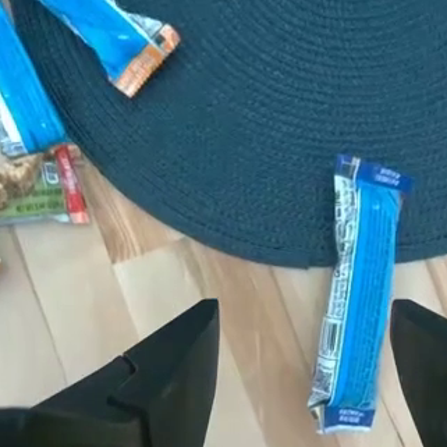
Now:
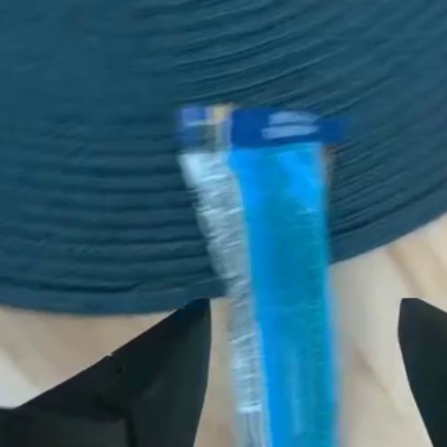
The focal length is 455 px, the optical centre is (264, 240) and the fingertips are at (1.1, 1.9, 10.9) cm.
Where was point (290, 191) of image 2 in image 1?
[382, 211]
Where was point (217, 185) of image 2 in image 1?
[353, 192]
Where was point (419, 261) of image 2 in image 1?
[443, 274]
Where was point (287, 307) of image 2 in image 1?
[366, 285]
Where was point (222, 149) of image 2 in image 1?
[353, 178]
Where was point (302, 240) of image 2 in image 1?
[383, 243]
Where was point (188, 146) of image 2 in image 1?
[338, 172]
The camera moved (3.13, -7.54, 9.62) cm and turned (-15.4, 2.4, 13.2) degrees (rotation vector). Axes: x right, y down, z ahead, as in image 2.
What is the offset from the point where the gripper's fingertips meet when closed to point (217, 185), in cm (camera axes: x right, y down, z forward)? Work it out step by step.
In image 1: (353, 192)
Lens distortion: small
Corrected for the turn = (353, 192) rotated by (15.4, -2.4, -13.2) degrees = (310, 45)
Shift in y = 45 - 185 = -140 px
Pixels from centre = 45 - 240 = -195 px
Depth = (focal length * move down - pixels from centre * move ahead) / shift = (455 * (-7.54) - (-195) * 9.62) / (-140) = (-3430.7 - (-1875.9)) / (-140) = -1554.8 / (-140) = 11.1 cm
Right of the camera = (x - centre x) * depth / focal length = (217 - 264) * 11.1 / 455 = -1.1 cm
Down from the camera = (y - centre y) * depth / focal length = (185 - 240) * 11.1 / 455 = -1.3 cm
Offset = (right, down, depth) - fingertips = (-1.1, -1.3, 11.1) - (1.1, 1.9, 10.9) = (-2.2, -3.2, 0.2) cm
Would the fingertips close on that exact spot? no
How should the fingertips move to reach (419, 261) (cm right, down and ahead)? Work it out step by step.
In image 1: (443, 274)
Lens distortion: small
Corrected for the turn = (443, 274) rotated by (15.4, -2.4, -13.2) degrees = (415, 111)
Shift in y = 111 - 261 = -150 px
Pixels from centre = 111 - 240 = -129 px
Depth = (focal length * move down - pixels from centre * move ahead) / shift = (455 * (-7.54) - (-129) * 9.62) / (-150) = (-3430.7 - (-1240.98)) / (-150) = -2189.72 / (-150) = 14.6 cm
Right of the camera = (x - centre x) * depth / focal length = (419 - 264) * 14.6 / 455 = 5.0 cm
Down from the camera = (y - centre y) * depth / focal length = (261 - 240) * 14.6 / 455 = 0.7 cm
Offset = (right, down, depth) - fingertips = (5.0, 0.7, 14.6) - (1.1, 1.9, 10.9) = (3.9, -1.2, 3.7) cm
Would the fingertips close on that exact spot? no
